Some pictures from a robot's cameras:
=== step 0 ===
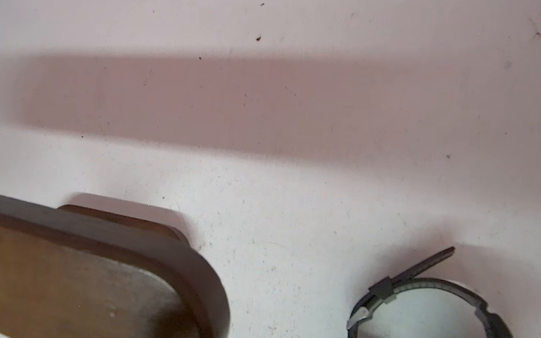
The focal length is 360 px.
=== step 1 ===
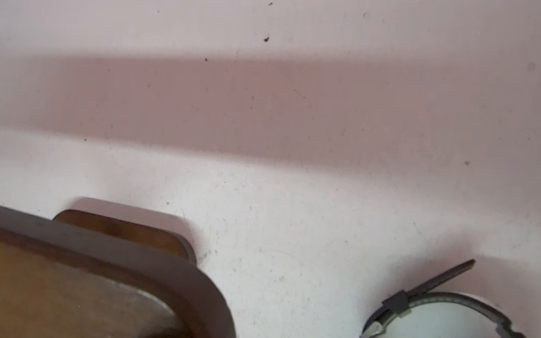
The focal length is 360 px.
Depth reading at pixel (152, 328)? That's 3.5 inches.
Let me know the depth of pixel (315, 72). That's 10.5 inches.
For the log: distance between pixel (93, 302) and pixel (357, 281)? About 7.0 inches.
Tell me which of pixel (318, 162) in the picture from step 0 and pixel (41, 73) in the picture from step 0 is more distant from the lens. Pixel (41, 73) in the picture from step 0 is the more distant one.
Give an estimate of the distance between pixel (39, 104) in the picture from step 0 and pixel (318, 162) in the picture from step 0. Around 10.3 inches, point to point.
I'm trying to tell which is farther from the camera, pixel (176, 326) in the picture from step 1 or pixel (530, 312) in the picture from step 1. Pixel (530, 312) in the picture from step 1 is the more distant one.
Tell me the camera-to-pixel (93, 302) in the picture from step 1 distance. About 3.6 inches from the camera.
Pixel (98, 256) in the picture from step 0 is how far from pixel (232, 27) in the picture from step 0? About 9.3 inches, straight-line.
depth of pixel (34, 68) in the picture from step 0 I'd estimate 12.3 inches.
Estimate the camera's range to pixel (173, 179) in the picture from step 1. Pixel (173, 179) in the picture from step 1 sits about 10.5 inches away.
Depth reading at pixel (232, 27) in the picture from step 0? Maybe 11.5 inches.
